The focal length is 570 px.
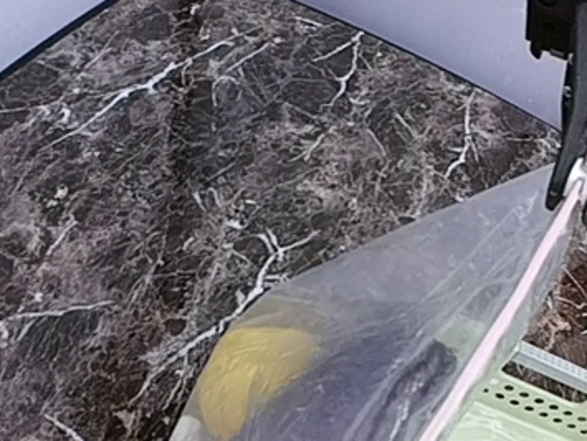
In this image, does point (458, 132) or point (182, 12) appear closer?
point (458, 132)

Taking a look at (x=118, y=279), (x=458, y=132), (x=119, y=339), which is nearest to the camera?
(x=119, y=339)

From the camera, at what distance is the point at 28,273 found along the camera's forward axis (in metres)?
0.44

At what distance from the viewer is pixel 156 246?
47.8 centimetres

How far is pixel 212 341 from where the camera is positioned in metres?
0.43

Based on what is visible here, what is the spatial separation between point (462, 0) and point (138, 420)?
65.6 cm

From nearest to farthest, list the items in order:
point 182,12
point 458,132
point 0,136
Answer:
point 0,136
point 458,132
point 182,12

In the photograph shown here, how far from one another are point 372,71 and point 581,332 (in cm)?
40.1

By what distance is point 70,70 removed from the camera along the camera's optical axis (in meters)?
0.60

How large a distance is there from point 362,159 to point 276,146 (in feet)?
0.30

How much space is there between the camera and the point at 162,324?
43.6 cm

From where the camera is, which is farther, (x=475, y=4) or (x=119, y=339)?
(x=475, y=4)

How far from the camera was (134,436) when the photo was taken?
1.232ft

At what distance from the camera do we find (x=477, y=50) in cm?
75.8

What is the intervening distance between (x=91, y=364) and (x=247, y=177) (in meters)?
0.23

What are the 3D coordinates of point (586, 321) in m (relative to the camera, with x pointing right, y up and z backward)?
(0.295, -0.100, -0.515)

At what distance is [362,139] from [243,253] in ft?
0.68

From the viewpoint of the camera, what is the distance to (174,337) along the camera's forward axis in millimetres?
430

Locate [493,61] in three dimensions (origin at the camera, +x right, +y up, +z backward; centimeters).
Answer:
(28.1, 23.1, -75.5)

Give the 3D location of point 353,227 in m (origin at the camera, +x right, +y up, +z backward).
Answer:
(0.056, -0.006, -0.533)

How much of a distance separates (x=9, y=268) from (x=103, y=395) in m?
0.14

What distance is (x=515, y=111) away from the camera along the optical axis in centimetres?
71.3
